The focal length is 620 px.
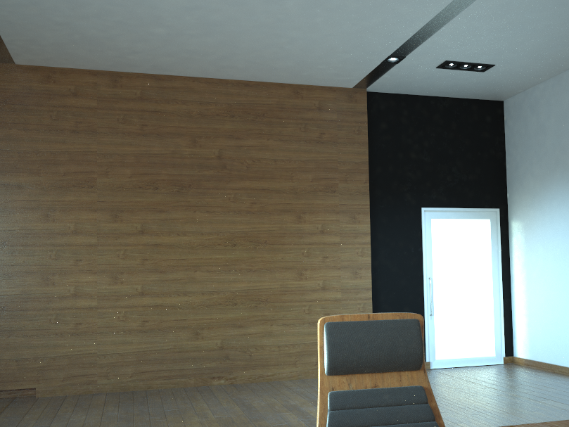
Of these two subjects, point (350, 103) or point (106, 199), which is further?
point (350, 103)

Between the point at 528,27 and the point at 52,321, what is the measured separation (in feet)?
19.5

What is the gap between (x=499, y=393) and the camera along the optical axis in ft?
20.9

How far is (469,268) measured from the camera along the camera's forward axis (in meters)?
8.47

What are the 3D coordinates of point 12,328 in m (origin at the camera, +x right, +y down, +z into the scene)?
(-2.98, 1.27, 6.93)

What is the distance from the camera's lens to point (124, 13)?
19.3 ft

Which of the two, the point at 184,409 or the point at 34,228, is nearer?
the point at 184,409

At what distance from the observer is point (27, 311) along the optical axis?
6983 mm

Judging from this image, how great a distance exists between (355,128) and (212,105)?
1.86 metres

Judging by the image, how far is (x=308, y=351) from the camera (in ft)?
25.2

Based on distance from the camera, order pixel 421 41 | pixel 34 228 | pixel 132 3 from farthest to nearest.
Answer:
1. pixel 34 228
2. pixel 421 41
3. pixel 132 3

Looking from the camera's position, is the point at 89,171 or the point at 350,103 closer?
the point at 89,171

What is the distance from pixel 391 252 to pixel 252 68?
295cm

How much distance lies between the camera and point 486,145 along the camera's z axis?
870cm

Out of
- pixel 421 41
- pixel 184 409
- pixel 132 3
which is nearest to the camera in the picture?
pixel 132 3

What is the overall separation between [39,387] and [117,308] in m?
1.18

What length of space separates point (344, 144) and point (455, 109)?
1779 millimetres

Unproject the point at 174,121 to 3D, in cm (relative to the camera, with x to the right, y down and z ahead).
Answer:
(-132, -110, 759)

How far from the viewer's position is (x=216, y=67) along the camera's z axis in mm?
7361

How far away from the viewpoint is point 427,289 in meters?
8.26

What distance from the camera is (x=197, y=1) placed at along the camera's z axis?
222 inches

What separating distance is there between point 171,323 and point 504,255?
4.64 m

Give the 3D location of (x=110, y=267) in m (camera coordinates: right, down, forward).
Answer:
(-1.99, 0.62, 7.24)
